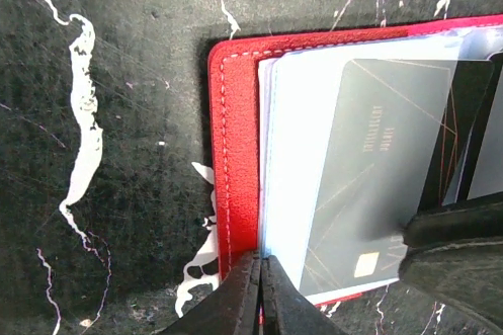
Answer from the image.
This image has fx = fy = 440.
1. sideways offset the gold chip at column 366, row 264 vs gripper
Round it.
right by 4 centimetres
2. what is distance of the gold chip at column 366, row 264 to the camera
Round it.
16 centimetres
